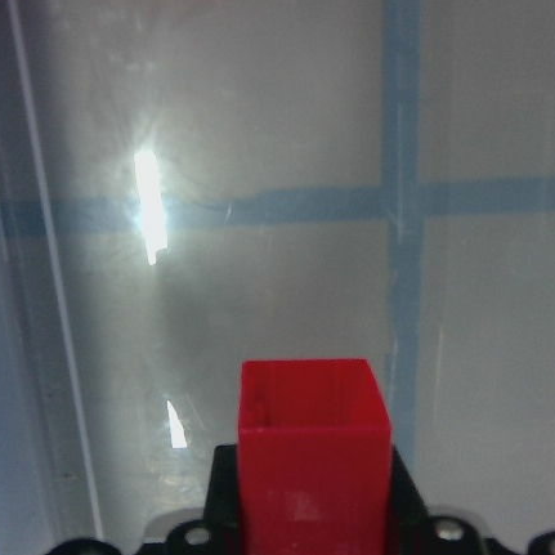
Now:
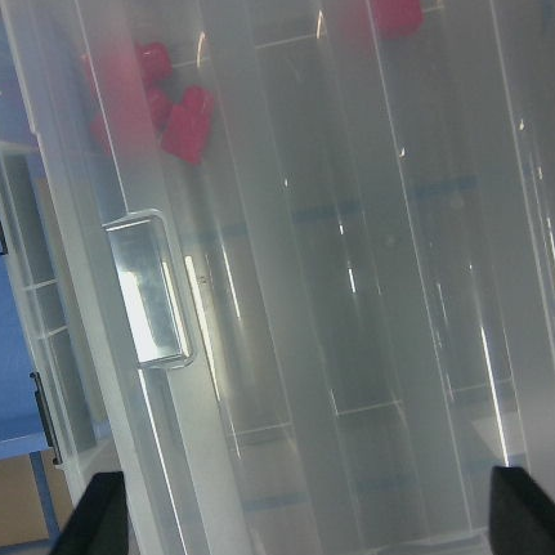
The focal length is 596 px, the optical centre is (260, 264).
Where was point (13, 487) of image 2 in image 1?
out of view
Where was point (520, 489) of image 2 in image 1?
on the gripper
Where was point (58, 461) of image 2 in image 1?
out of view
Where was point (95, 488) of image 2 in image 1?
on the gripper
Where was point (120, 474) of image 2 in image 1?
on the gripper
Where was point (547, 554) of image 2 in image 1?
on the gripper
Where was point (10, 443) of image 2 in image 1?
out of view
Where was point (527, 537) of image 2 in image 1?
on the gripper
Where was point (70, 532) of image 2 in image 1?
on the gripper
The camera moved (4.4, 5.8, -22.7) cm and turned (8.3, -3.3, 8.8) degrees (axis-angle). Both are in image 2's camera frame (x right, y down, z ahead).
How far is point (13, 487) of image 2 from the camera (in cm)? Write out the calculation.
Match in image 1: out of view, so can't triangulate
Depth ~ 50.8 cm
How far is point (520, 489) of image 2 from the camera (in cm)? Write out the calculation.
Match in image 1: it moves with the camera, so can't triangulate
Depth ~ 13.0 cm
